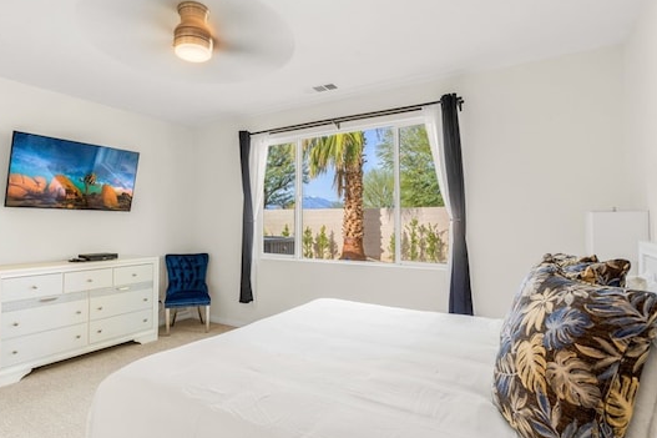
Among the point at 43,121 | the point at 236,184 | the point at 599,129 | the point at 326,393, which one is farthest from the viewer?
the point at 236,184

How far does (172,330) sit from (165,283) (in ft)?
2.04

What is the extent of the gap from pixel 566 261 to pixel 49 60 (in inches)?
152

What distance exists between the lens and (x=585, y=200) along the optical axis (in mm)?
3046

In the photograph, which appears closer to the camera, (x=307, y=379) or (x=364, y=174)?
(x=307, y=379)

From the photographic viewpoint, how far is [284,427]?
1.14m

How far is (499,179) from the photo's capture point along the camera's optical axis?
333 centimetres

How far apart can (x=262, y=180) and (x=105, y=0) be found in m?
2.58

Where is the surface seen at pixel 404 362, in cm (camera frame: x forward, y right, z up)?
(170, 33, -64)

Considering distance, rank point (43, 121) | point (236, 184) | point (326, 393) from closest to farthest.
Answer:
1. point (326, 393)
2. point (43, 121)
3. point (236, 184)

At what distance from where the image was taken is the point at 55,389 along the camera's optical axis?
279cm

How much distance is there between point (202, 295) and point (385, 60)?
3310mm

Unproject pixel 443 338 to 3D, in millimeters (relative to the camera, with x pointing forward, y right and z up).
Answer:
(2046, 606, -641)

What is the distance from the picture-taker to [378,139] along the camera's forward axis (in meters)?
4.02

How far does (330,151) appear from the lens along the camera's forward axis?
4277 mm

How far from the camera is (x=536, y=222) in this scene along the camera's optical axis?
126 inches

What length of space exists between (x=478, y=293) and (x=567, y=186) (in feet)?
3.68

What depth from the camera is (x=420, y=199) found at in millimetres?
3798

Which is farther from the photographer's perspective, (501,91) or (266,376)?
(501,91)

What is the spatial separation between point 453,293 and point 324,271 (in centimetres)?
139

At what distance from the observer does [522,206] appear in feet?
10.6

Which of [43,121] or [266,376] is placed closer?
[266,376]

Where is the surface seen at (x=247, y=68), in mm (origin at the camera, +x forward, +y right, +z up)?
(2952, -658, 1212)
